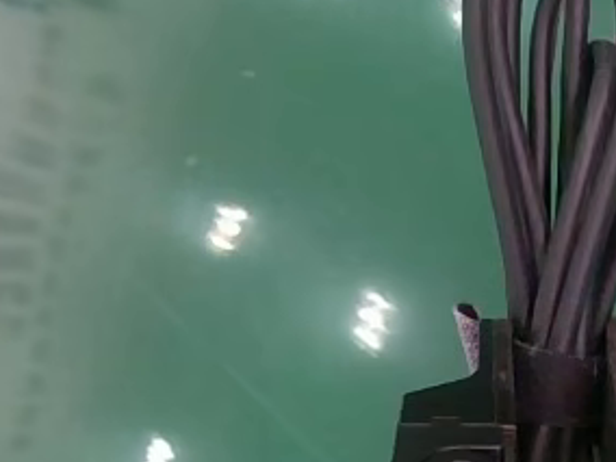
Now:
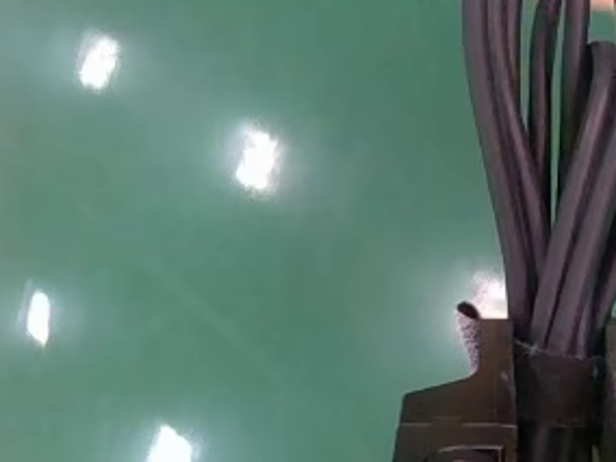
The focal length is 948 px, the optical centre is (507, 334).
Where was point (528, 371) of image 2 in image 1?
on the gripper
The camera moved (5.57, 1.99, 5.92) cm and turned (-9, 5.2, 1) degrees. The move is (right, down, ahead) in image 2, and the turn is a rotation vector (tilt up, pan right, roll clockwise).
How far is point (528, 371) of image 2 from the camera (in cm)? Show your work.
Match in image 1: it moves with the camera, so can't triangulate
Depth ≈ 16.1 cm
